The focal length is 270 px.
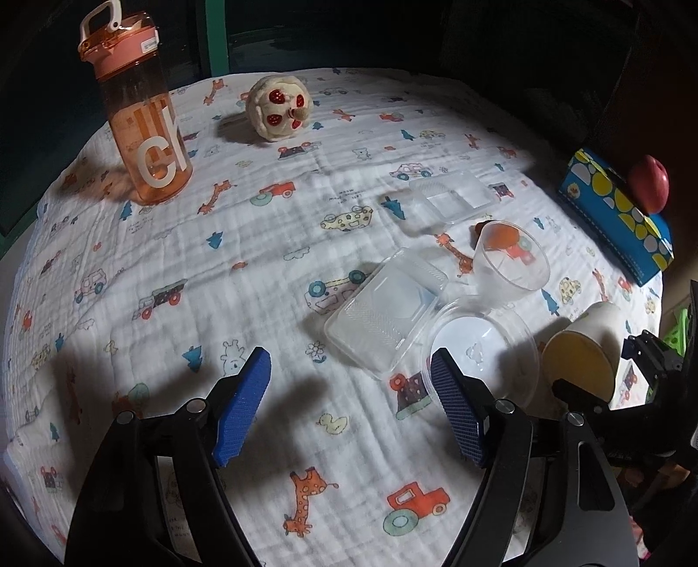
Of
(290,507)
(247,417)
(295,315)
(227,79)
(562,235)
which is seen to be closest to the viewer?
(247,417)

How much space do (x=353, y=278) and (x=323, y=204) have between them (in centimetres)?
8.4

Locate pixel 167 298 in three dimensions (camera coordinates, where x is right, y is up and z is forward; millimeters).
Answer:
(-145, -14, 177)

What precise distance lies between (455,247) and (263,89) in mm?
275

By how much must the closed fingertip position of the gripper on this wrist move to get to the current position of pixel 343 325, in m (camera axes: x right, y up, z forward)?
(-0.005, 0.008, 0.035)

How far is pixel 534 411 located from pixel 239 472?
0.211 meters

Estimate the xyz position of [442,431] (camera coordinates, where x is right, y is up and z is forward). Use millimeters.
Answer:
(59, -96, 147)

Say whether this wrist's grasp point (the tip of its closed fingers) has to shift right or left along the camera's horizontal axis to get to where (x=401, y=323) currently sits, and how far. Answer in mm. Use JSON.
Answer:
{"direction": "right", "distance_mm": 31}

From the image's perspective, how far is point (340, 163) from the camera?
11.03 inches

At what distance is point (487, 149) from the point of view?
347 mm

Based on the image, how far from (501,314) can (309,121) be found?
13.44 inches

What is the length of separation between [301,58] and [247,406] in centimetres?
58.2

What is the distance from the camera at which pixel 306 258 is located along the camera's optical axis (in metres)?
0.208

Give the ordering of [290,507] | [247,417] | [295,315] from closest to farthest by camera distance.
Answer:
[247,417]
[290,507]
[295,315]

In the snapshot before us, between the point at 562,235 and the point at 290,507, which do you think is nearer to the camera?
the point at 290,507

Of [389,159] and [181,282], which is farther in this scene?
[389,159]

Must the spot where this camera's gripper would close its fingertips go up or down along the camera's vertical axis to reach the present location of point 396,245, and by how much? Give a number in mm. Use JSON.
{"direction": "up", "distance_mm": 66}

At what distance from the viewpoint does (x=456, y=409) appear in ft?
0.275

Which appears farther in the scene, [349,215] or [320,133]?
[320,133]

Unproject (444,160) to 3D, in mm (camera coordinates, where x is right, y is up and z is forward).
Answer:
(121, 156, 308)

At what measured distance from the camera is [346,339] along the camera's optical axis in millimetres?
171

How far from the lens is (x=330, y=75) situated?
0.431 meters

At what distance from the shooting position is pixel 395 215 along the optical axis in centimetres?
24.3

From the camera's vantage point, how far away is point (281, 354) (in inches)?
6.59

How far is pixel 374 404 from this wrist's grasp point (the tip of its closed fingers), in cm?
5.0

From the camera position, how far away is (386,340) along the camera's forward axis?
0.507 feet

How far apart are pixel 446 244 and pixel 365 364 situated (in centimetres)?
13.2
